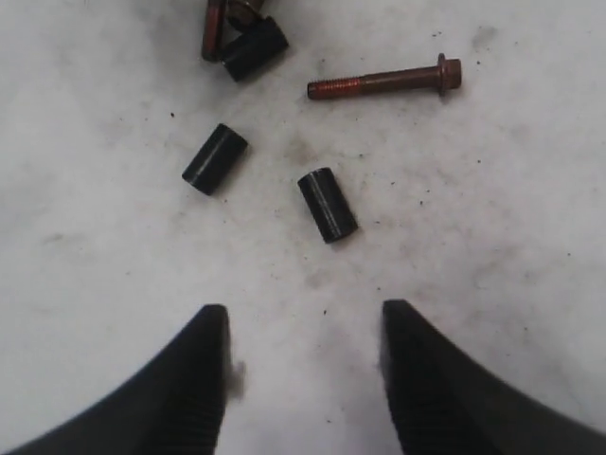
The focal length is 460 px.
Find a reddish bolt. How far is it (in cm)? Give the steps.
Location: (445, 76)
Edge pixels: (331, 99), (461, 69)
Span in pixels = sqrt((461 - 331)**2 + (99 - 69)**2) = 133 px
Physical span ~ 6.2 cm
Depth = focal length * physical span / span in pixels = 460 * 6.2 / 133 = 21.4 cm
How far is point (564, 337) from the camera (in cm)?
21.0
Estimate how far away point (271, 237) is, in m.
0.231
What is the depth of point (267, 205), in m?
0.233
